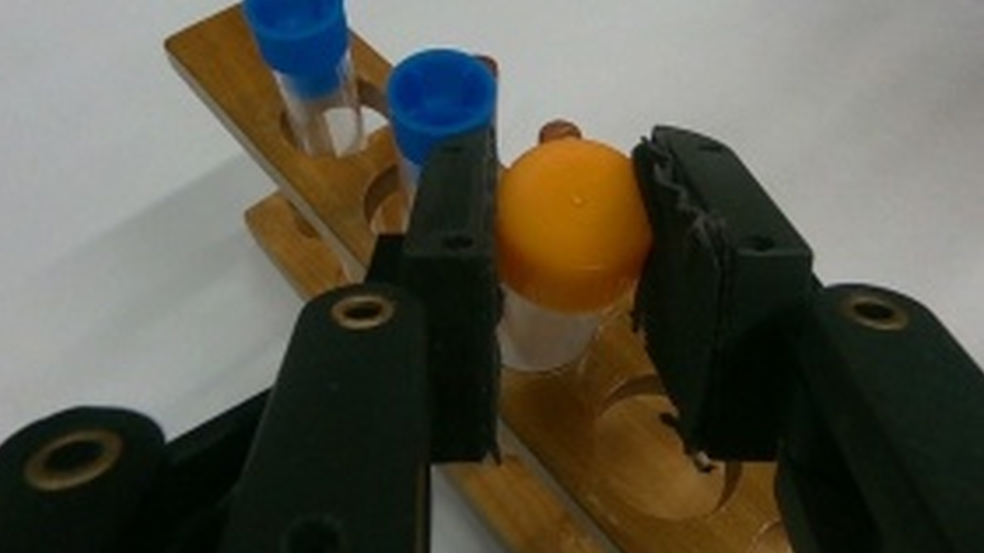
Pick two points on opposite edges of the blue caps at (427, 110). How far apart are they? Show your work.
Actual size ≈ 1.4 cm
Opposite edges: (390, 110), (495, 110)
Size in the image = 495 − 390 = 105 px
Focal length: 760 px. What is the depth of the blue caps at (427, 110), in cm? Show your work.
Depth = focal length × actual size ÷ size in the image = 760 × 1.4 ÷ 105 = 10.1 cm
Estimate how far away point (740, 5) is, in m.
0.31
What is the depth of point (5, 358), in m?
0.22
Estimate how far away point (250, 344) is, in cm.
21.8
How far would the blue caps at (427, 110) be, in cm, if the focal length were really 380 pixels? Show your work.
Depth = focal length × actual size ÷ size in the image = 380 × 1.4 ÷ 105 = 5.1 cm
